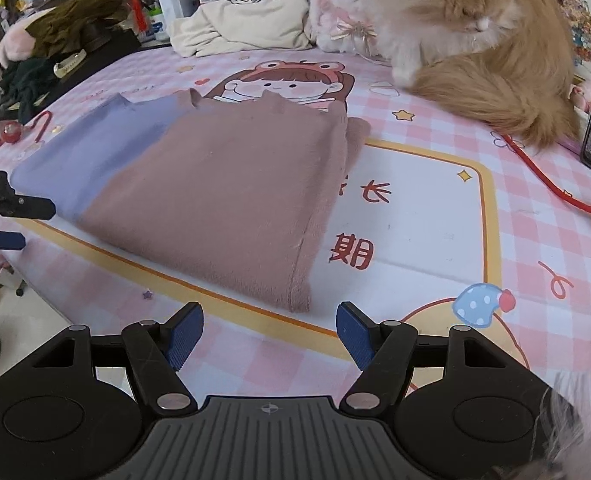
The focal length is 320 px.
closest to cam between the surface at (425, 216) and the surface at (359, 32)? surface at (425, 216)
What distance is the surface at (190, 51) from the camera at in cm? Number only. 54.8
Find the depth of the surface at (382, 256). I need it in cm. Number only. 21.1
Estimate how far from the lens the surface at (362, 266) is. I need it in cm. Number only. 20.7
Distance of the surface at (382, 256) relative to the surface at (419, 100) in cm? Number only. 25.0
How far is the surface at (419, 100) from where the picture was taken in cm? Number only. 35.1
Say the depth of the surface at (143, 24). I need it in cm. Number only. 63.9
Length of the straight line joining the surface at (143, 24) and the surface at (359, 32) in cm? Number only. 59.9
